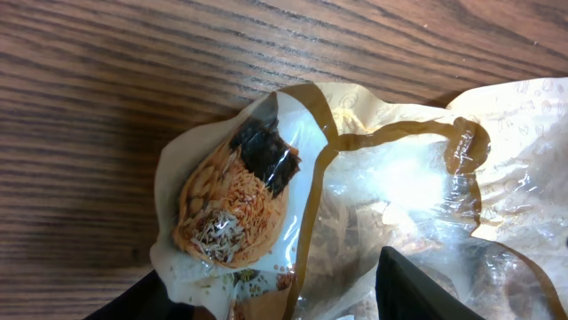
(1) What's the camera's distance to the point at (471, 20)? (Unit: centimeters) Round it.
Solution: The camera is 12 centimeters from the point at (471, 20).
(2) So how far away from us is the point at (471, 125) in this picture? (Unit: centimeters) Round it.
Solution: Close to 11 centimeters.
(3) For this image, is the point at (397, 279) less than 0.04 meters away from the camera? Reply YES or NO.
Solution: NO
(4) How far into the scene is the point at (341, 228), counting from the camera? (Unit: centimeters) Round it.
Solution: I'd estimate 9 centimeters.
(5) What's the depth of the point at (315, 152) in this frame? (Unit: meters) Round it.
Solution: It's about 0.08 meters away.
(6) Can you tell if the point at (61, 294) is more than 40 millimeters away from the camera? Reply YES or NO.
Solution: YES
